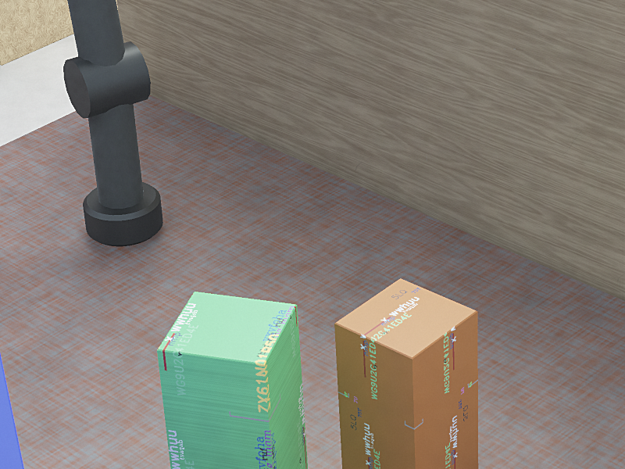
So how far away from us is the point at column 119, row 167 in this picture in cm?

Approximately 171 cm.

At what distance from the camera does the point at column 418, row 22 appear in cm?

Around 167 cm.

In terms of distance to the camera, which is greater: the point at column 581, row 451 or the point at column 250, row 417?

That's the point at column 581, row 451.

